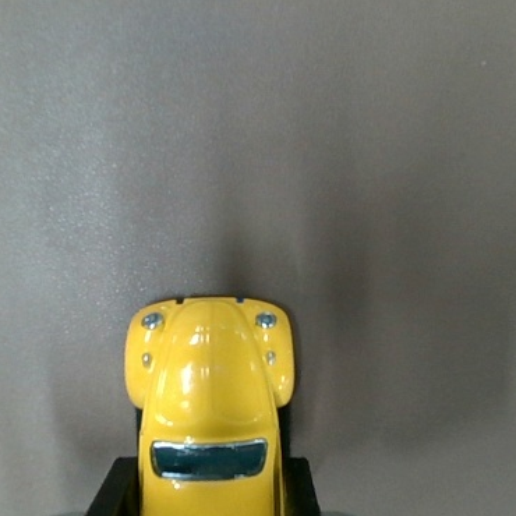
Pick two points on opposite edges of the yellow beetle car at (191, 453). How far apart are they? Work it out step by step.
Real size: about 3.7 cm
Endpoints: (138, 453), (281, 453)
Size in pixels = 281 - 138 = 143 px
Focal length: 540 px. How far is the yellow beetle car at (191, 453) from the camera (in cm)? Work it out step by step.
Distance from the camera = focal length * real size / size in pixels = 540 * 3.7 / 143 = 14.0 cm
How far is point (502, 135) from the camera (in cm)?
15.9
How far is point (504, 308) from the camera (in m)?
0.165
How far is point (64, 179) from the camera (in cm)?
15.7
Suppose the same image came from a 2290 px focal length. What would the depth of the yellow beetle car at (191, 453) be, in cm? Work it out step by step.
Distance from the camera = focal length * real size / size in pixels = 2290 * 3.7 / 143 = 59.3 cm
